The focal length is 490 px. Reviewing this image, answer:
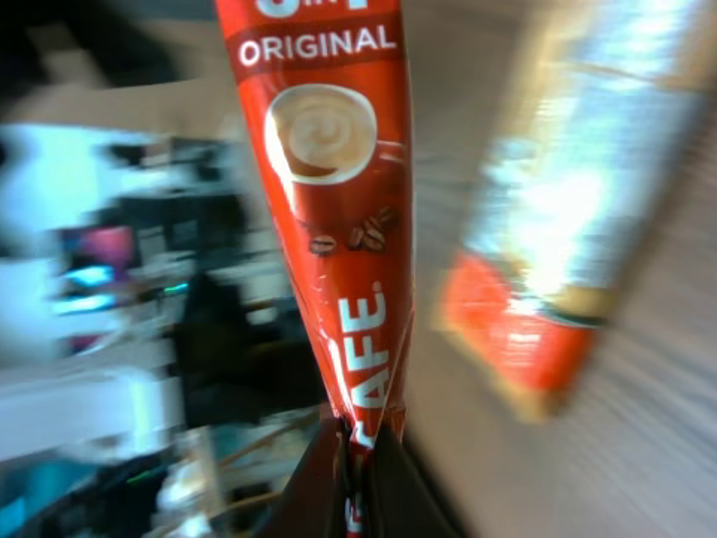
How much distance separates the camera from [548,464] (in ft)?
0.82

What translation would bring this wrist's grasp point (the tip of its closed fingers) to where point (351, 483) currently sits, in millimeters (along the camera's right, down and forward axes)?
(-2, -2, -21)

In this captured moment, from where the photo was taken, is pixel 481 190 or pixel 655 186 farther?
pixel 481 190

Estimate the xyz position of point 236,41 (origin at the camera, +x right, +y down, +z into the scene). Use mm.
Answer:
(-18, -33, 70)

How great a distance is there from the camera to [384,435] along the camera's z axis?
77 mm

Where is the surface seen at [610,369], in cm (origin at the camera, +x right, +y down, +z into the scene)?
(11.2, 4.5, 21.4)

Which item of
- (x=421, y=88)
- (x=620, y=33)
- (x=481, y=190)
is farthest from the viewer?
(x=421, y=88)

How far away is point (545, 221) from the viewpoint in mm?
202

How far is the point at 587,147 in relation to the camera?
183 millimetres

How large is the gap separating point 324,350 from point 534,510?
9.40 inches

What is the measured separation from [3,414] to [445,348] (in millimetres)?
315

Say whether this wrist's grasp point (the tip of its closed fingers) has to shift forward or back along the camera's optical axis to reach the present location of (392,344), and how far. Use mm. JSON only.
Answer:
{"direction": "back", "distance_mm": 18}

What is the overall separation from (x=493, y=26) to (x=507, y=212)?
118mm

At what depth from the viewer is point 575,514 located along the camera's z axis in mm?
235

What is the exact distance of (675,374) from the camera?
189 millimetres

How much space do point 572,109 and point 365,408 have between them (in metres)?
0.16

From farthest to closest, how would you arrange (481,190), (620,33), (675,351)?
(481,190), (675,351), (620,33)

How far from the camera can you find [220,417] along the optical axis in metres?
0.40

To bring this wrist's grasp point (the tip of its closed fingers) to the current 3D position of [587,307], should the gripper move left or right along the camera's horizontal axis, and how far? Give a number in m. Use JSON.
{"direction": "right", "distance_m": 0.099}

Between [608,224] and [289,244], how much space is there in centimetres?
15.8

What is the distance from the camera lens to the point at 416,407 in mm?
358

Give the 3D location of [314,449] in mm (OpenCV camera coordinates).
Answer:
(-7, 29, 79)

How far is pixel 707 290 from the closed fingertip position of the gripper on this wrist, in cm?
15.5

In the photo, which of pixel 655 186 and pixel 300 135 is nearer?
pixel 300 135

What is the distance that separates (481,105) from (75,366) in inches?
13.60

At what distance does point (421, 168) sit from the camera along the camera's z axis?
1.100ft
